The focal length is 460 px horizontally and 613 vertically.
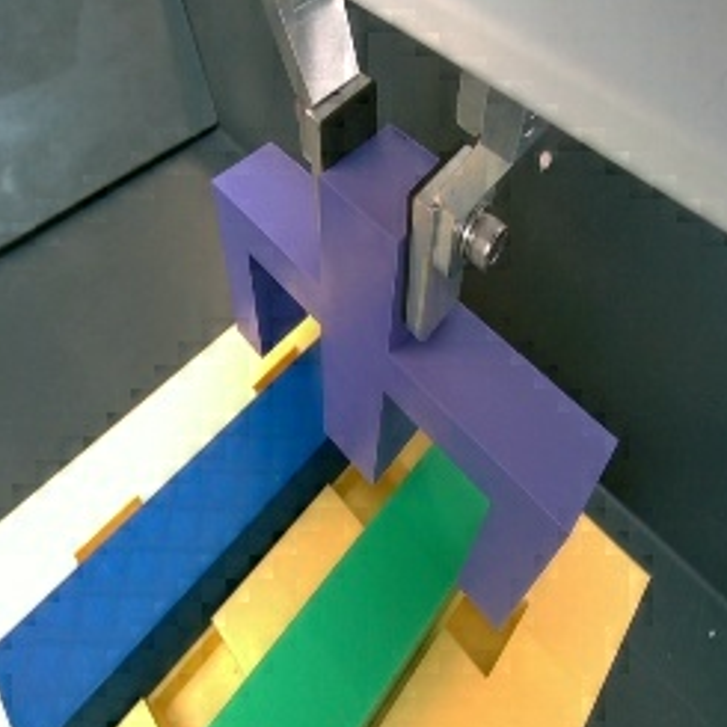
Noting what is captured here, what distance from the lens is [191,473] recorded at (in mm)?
201

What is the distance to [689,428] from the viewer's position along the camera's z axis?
0.825ft

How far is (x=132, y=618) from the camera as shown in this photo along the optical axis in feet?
0.563

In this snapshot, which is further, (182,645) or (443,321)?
(182,645)

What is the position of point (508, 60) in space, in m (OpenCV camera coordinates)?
(0.023, -0.036, 0.073)

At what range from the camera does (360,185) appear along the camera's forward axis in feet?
0.430

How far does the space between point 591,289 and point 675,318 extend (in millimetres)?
43

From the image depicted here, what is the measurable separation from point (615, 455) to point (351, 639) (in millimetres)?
199

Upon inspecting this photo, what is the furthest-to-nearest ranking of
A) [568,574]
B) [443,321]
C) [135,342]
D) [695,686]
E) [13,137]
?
[13,137]
[135,342]
[695,686]
[568,574]
[443,321]

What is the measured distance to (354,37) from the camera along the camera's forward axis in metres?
0.324

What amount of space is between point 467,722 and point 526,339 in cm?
18.3

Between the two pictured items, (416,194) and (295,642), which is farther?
(295,642)

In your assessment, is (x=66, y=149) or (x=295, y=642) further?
(x=66, y=149)

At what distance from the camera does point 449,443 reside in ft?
0.467

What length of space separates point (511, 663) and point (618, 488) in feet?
0.456

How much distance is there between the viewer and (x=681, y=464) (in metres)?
0.260

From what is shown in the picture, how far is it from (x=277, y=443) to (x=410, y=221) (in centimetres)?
11.7

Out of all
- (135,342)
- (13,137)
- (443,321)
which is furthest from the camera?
(13,137)

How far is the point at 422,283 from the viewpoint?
126mm

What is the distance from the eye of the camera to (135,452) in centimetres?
23.5

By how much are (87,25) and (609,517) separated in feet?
1.703

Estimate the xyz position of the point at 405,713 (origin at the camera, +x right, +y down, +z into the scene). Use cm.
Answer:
(1.7, 10.5, 18.4)

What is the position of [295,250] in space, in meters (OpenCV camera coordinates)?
(-0.025, -0.031, 0.167)
